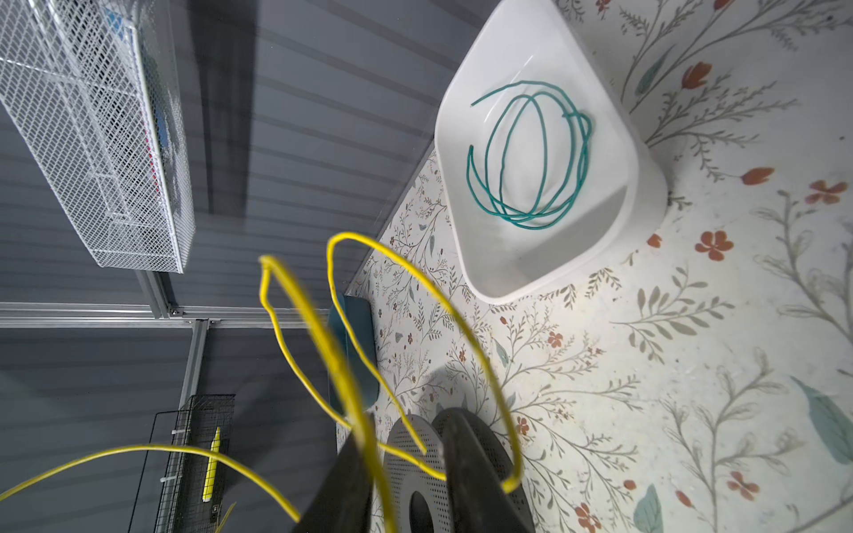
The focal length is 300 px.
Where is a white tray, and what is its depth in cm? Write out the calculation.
Pixel: (516, 261)
Edges: (463, 61), (591, 271)
Size in pixels = sqrt((591 - 463)^2 + (271 - 61)^2) = 246 px
Real size ≈ 23.8 cm
Depth = focal length * real size / size in pixels = 300 * 23.8 / 246 = 29.0 cm
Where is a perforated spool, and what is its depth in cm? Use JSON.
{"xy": [407, 478], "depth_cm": 34.7}
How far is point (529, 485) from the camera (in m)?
0.28
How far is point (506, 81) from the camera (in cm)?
32.1
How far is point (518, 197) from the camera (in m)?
0.32
